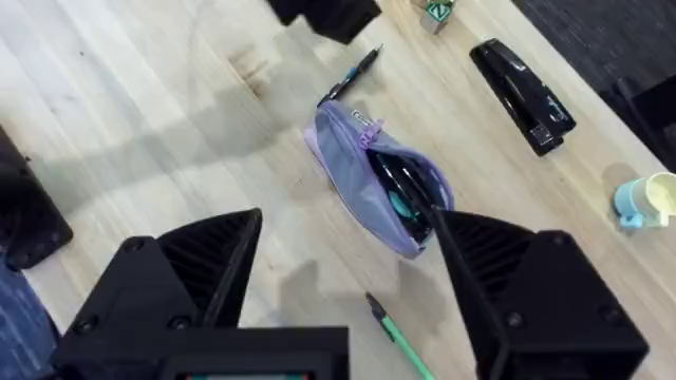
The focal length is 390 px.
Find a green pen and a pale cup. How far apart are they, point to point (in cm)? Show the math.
Green pen: pixel (399, 337), depth ≈ 47.7 cm
Pale cup: pixel (645, 201), depth ≈ 47.7 cm
Difference in the image plane ≈ 34.8 cm
Depth difference = 47.7 − 47.7 = 0.0 cm
Total distance = √(difference in the image plane² + depth difference²) = √(34.8² + 0.0²) = 34.8 cm
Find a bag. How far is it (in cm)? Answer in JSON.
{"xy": [354, 173], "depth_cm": 44.0}
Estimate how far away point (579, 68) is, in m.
1.550
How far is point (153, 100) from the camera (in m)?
0.525
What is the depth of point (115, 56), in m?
0.535
